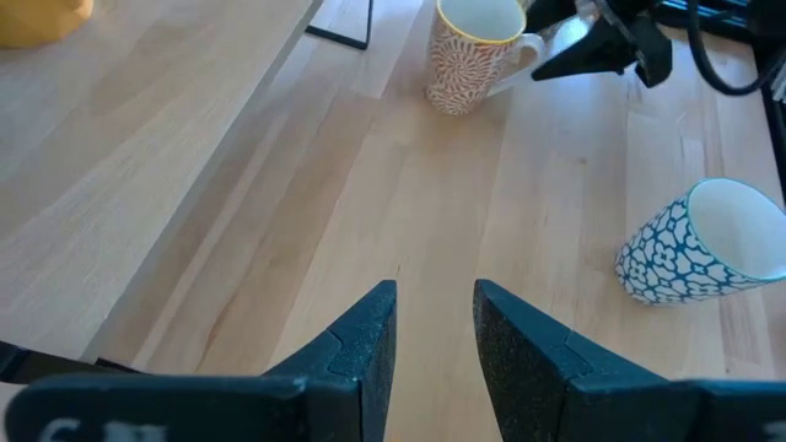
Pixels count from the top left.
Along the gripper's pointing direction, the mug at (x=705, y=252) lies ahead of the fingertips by 0.160 meters.
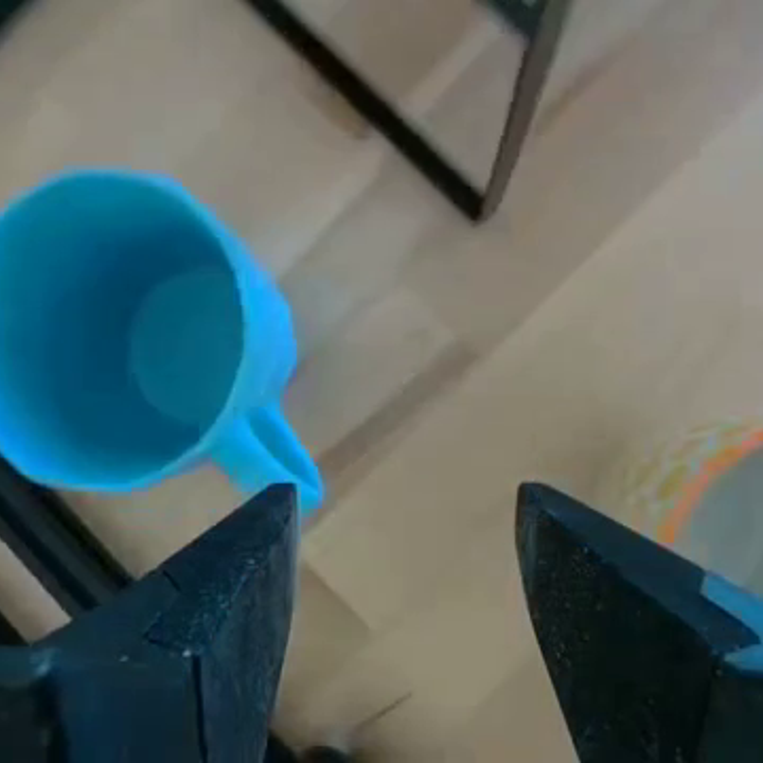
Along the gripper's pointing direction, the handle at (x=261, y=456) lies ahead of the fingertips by 0.074 meters.
